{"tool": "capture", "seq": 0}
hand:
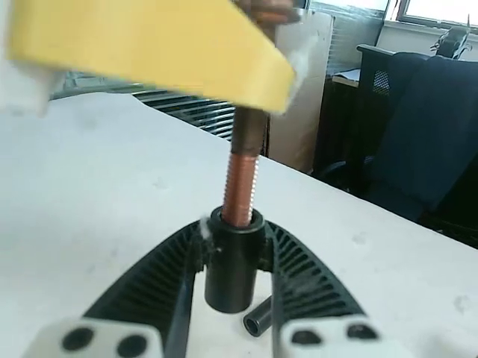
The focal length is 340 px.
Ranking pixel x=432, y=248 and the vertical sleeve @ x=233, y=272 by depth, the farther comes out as pixel x=432, y=248.
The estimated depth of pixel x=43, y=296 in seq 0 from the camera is 26 centimeters.
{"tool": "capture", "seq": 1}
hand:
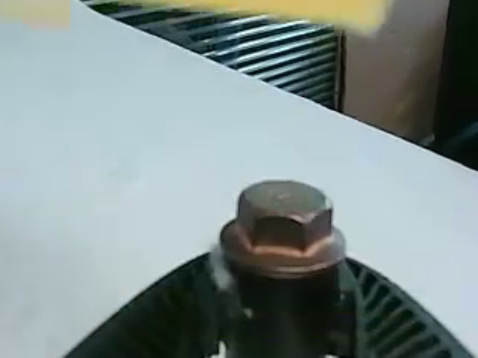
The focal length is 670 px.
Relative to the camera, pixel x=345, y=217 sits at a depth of 41 centimeters.
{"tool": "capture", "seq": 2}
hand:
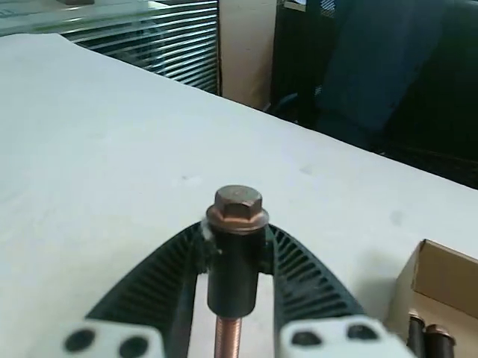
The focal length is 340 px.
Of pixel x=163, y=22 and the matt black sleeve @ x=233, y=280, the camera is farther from pixel x=163, y=22.
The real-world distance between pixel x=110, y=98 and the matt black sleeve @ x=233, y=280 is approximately 51 centimeters.
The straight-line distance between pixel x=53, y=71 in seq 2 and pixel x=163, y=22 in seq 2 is 42 centimeters.
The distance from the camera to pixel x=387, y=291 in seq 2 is 29 centimeters.
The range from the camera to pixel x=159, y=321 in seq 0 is 8 centimeters.
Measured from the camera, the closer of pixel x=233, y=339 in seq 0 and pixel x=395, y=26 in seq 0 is pixel x=233, y=339 in seq 0.
